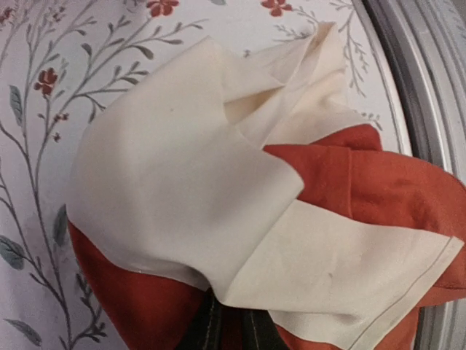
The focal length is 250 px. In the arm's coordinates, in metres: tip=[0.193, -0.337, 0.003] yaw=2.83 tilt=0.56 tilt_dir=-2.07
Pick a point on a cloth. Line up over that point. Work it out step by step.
Cloth: at (159, 198)
Going straight down, the gripper lands at: (231, 297)
Offset right in the picture ≈ -0.023 m
Offset up in the picture ≈ 0.041 m
Picture right, in the arm's axes = (cos(yaw), sin(yaw)) = (cos(2.83), sin(2.83)) = (-0.952, 0.307)
Picture up, in the arm's axes = (-sin(yaw), cos(yaw)) = (-0.307, -0.952)
Move = offset right × picture right + offset up × picture up = -0.023 × (-0.952, 0.307) + 0.041 × (-0.307, -0.952) = (0.009, -0.046) m
Target = tip + move = (0.193, -0.337) + (0.009, -0.046) = (0.202, -0.383) m
Distance to move = √(0.009² + (-0.046)²) = 0.047 m
Lined up before the move (within 0.02 m)? 0.047 ≥ 0.02, so no
